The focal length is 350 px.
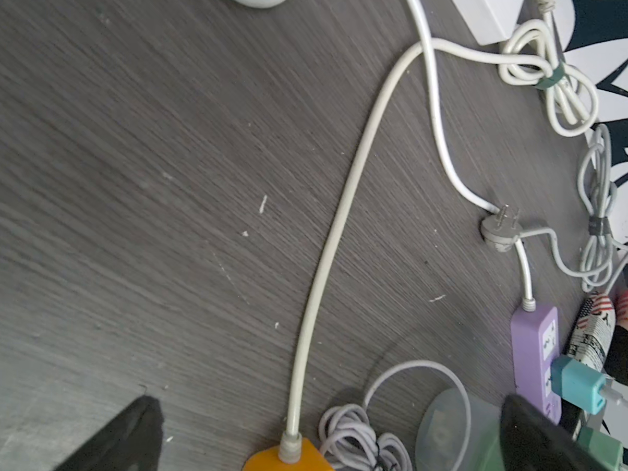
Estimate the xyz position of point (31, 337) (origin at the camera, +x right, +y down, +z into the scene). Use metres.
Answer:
(-0.108, 0.036, 0.138)

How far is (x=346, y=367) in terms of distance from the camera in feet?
0.807

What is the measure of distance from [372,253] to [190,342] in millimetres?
130

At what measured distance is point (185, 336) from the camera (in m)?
0.176

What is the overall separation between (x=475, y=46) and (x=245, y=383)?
301 mm

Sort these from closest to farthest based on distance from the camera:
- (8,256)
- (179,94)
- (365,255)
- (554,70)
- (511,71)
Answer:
(8,256) < (179,94) < (365,255) < (511,71) < (554,70)

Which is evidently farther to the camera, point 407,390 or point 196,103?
point 407,390

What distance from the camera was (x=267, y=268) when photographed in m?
0.198

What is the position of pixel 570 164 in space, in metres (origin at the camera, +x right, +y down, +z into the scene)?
(0.338, -0.089, 0.450)

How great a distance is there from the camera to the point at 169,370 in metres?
0.173

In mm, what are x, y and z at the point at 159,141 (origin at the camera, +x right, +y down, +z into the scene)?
(-69, -40, 156)

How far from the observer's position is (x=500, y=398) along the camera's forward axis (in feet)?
1.300

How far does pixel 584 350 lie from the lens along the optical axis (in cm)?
49.4

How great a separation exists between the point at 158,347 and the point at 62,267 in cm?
5.3

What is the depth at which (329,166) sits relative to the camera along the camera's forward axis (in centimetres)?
21.5

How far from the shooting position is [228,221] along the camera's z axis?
0.594ft

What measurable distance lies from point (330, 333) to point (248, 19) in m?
0.179

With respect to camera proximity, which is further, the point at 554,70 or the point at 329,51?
the point at 554,70

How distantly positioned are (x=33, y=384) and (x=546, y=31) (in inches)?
16.65

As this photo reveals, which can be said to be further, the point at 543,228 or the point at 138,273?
the point at 543,228

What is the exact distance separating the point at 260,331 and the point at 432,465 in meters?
0.203

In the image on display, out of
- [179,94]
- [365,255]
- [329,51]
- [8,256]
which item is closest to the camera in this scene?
[8,256]

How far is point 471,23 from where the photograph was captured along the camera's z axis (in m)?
0.274
